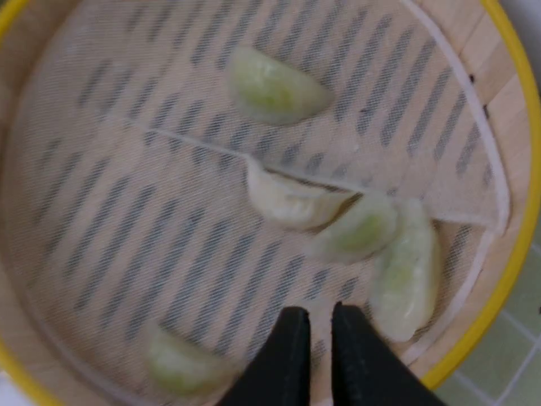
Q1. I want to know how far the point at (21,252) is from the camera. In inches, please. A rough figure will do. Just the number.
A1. 10

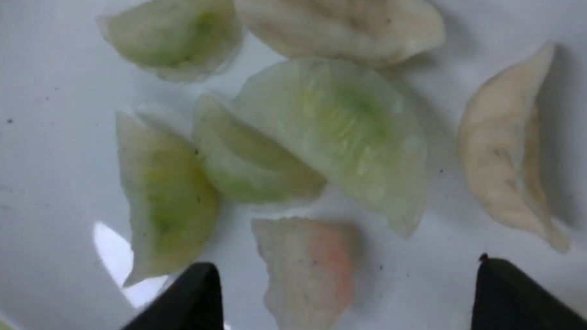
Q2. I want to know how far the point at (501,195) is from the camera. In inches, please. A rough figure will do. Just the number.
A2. 6

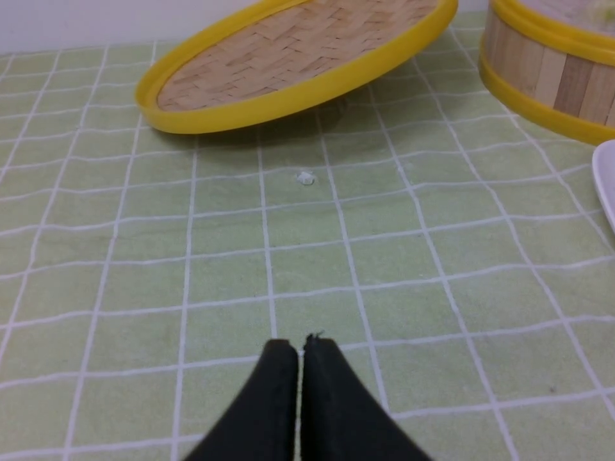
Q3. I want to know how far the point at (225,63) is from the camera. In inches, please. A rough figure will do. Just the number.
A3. 21

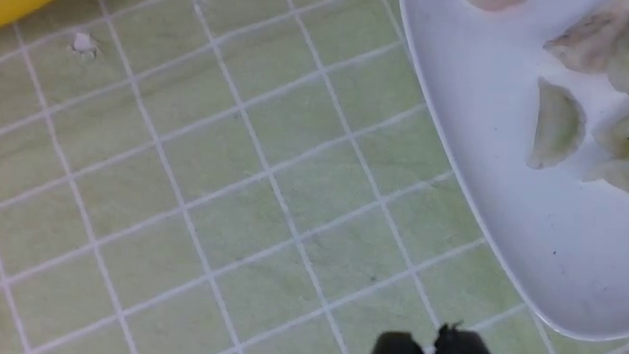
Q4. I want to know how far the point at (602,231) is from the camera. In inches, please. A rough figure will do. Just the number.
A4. 16

